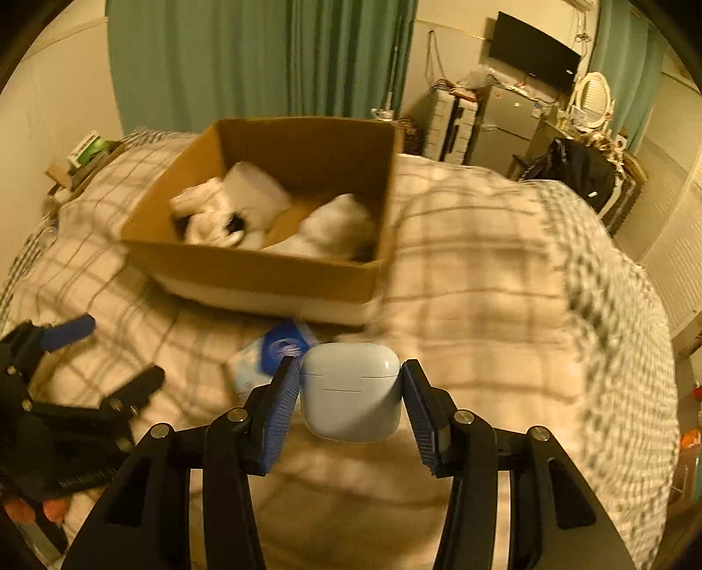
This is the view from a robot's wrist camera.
3D dist the point at 505,109 to the point at 133,364 - 78.9 inches
the point at 286,403 depth estimate - 3.5 inches
estimated depth of the point at 217,280 - 7.2 inches
the point at 337,176 depth estimate - 11.8 inches
the point at 228,166 / the point at 217,280 distance - 7.9 inches
true distance the point at 337,176 to the point at 286,403 - 10.9 inches
